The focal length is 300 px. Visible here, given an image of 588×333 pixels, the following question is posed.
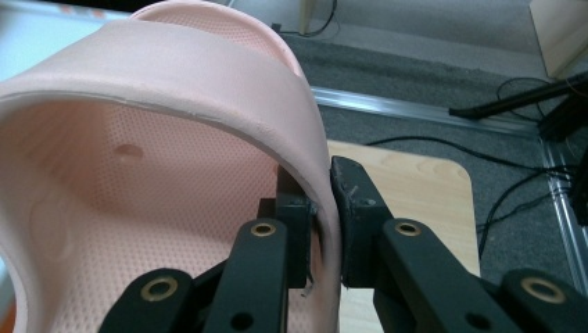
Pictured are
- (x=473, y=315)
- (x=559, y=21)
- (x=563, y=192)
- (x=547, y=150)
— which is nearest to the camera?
(x=473, y=315)

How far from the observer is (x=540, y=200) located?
102.3 centimetres

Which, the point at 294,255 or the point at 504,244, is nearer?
the point at 294,255

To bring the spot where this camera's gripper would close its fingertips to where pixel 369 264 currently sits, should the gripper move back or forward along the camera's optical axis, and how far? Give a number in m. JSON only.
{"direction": "back", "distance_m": 0.037}

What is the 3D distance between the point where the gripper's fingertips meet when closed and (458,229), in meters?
0.27

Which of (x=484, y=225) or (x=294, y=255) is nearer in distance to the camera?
(x=294, y=255)

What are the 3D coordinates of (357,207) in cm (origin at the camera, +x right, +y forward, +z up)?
(1.5, 7.3, -1.0)

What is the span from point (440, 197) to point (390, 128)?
88.4 cm

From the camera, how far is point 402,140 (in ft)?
3.75

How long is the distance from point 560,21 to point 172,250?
72.38 inches

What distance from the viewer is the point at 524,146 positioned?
112.8cm

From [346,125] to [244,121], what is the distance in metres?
1.14

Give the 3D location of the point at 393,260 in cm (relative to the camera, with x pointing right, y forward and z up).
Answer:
(2.1, 6.3, -2.0)

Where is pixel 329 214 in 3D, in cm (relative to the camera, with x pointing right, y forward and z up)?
(0.9, 7.7, -1.2)

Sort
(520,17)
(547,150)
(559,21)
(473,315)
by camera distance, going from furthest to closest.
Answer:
(520,17) > (559,21) > (547,150) > (473,315)

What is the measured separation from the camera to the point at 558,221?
0.99m

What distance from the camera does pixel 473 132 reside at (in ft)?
3.82

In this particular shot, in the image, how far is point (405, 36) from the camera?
1.43 metres

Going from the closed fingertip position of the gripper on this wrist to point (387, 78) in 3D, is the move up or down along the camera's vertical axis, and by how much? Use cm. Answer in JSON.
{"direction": "up", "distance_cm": 38.5}

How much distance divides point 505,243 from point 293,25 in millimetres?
1264

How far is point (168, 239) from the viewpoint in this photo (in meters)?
0.12

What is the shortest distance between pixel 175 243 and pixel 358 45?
1.46 metres

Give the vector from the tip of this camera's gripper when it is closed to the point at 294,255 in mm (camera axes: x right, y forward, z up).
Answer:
(-8, -38, -15)

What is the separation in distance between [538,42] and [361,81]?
2.997 ft

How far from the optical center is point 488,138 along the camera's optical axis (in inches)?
45.21

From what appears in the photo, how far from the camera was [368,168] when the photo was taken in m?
0.35

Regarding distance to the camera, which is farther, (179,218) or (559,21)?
(559,21)
